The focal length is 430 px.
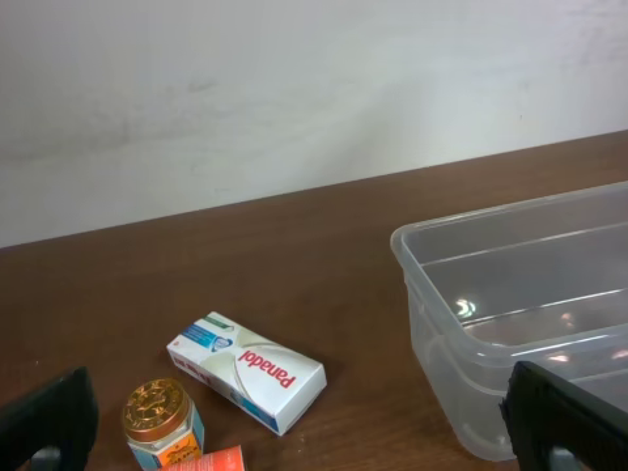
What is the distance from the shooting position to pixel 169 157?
57.6cm

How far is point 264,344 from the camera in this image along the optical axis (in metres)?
0.32

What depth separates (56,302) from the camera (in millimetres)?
456

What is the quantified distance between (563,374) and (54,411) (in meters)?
0.23

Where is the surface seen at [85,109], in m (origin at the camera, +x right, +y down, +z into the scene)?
(-0.292, -0.162, 0.534)

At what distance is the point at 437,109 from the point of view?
0.61 metres

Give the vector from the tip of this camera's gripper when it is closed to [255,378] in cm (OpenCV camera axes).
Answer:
(-3.7, 6.4, 19.5)

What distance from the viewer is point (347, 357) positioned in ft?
1.10

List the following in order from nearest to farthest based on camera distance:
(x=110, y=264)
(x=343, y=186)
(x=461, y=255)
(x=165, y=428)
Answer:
(x=165, y=428), (x=461, y=255), (x=110, y=264), (x=343, y=186)

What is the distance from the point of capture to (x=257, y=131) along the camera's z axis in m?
0.58

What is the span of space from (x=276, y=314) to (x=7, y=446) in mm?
327

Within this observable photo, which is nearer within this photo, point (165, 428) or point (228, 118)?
point (165, 428)

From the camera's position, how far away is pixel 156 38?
0.51 meters

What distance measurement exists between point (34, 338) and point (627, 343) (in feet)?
1.55

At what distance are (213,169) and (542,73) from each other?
48.6 centimetres

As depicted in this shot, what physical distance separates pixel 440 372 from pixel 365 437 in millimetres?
64

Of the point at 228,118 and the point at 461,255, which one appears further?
the point at 228,118

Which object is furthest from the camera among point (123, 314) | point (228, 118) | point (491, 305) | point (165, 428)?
point (228, 118)

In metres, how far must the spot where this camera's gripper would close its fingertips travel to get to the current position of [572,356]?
0.18

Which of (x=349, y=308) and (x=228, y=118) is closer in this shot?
(x=349, y=308)

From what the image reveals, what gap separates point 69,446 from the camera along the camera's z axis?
0.08 metres

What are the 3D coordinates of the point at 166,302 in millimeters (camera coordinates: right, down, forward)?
(-150, 69, 429)

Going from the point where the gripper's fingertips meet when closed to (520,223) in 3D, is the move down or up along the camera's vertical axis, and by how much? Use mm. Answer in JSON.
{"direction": "up", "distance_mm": 43}

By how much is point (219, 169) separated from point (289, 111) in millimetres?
126

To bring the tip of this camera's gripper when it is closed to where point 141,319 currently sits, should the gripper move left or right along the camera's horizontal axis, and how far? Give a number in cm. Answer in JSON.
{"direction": "left", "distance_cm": 16.5}

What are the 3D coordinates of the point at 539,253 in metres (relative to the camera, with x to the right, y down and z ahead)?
(0.177, 0.014, 0.335)

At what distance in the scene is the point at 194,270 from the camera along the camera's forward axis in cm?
47.7
